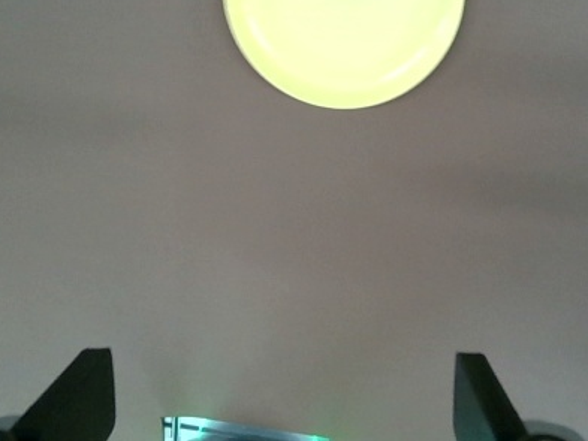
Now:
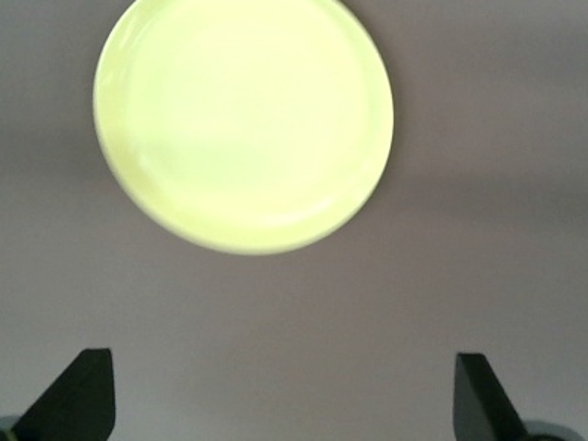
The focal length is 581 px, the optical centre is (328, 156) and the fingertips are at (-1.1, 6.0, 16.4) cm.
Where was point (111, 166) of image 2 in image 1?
[228, 19]
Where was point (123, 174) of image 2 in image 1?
[236, 27]
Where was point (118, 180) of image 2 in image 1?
[232, 31]
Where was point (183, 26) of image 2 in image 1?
out of view
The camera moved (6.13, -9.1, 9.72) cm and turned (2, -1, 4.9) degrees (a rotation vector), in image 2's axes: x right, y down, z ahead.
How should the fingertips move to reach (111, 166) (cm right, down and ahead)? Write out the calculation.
Same point in image 1: (228, 19)
Lens distortion: small
With the camera's turn undone = (228, 19) rotated by (-2, 1, -4.9) degrees = (229, 49)
Parallax in x = 229 − 111 = 118 px
Pixels from centre = 229 − 328 = -99 px
Depth = (focal length × move right − pixels from centre × move ahead) ÷ parallax = (581 × 6.13 − (-99) × 9.72) ÷ 118 = (3561.53 − (-962.28)) ÷ 118 = 4523.81 ÷ 118 = 38.3 cm
Right of the camera = (x − centre x) × depth ÷ focal length = (111 − 328) × 38.3 ÷ 581 = -14.3 cm
Down from the camera = (y − centre y) × depth ÷ focal length = (166 − 156) × 38.3 ÷ 581 = 0.7 cm
From the fingertips = (right, down, depth) − fingertips = (-14.3, 0.7, 38.3) − (-1.1, 6.0, 16.4) = (-13.2, -5.3, 21.9) cm
Between the fingers? no
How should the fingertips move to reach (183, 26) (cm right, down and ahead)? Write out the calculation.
Same point in image 1: out of view, so can't triangulate
Depth by eye ≈ 35.0 cm
Right of the camera = (x − centre x) × depth ÷ focal length = (183 − 328) × 35.0 ÷ 581 = -8.7 cm
Down from the camera = (y − centre y) × depth ÷ focal length = (26 − 156) × 35.0 ÷ 581 = -7.8 cm
From the fingertips = (right, down, depth) − fingertips = (-8.7, -7.8, 35.0) − (-1.1, 6.0, 16.4) = (-7.6, -13.8, 18.6) cm
Between the fingers? no
